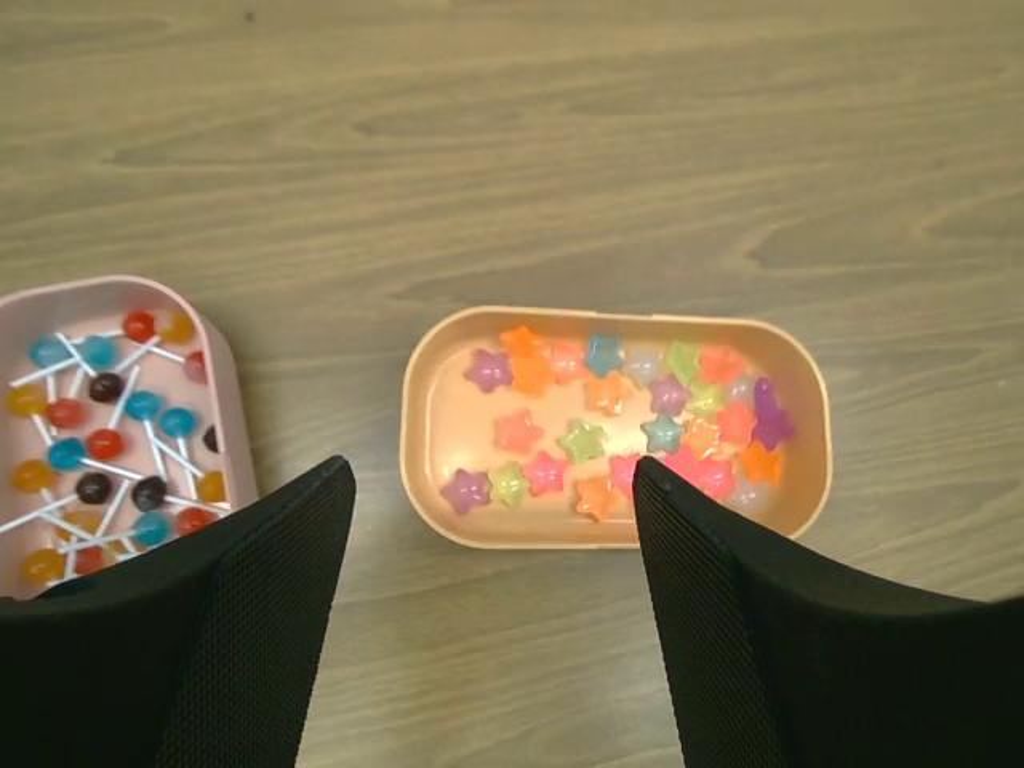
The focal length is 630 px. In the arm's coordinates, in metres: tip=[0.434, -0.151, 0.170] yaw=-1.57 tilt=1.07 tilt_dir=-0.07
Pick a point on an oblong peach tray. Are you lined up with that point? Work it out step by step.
Oblong peach tray: pixel (445, 415)
Going straight down, the gripper lands at: (468, 491)
Offset right in the image ≈ -0.011 m
Offset up in the image ≈ 0.036 m
Image right, in the arm's axes = (cos(yaw), sin(yaw)) = (cos(-1.57), sin(-1.57)) = (0.001, -1.000)
Image up, in the arm's axes = (-sin(yaw), cos(yaw)) = (1.000, 0.001)
Move = offset right · image right + offset up · image up = -0.011 · (0.001, -1.000) + 0.036 · (1.000, 0.001) = (0.036, 0.011) m
Goal = tip + move = (0.434, -0.151) + (0.036, 0.011) = (0.470, -0.140) m
Length of the move = √(0.036² + 0.011²) = 0.038 m
Lined up (within 0.02 m)? 0.038 ≥ 0.02, so no
